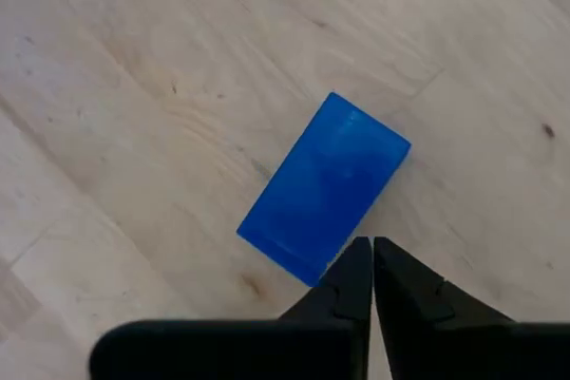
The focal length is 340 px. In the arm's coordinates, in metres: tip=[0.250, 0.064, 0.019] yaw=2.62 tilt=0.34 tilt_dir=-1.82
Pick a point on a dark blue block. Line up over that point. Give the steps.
Dark blue block: pixel (323, 188)
Going straight down, the gripper lands at: (369, 238)
Offset right in the image ≈ -0.016 m
Offset up in the image ≈ 0.020 m
Image right, in the arm's axes = (cos(yaw), sin(yaw)) = (cos(2.62), sin(2.62)) = (-0.867, 0.498)
Image up, in the arm's axes = (-sin(yaw), cos(yaw)) = (-0.498, -0.867)
Move = offset right × image right + offset up × image up = -0.016 × (-0.867, 0.498) + 0.020 × (-0.498, -0.867) = (0.004, -0.025) m
New position = tip + move = (0.250, 0.064) + (0.004, -0.025) = (0.254, 0.039) m
Distance to move = √(0.004² + (-0.025)²) = 0.025 m
Lined up before the move (within 0.02 m)? 0.025 ≥ 0.02, so no
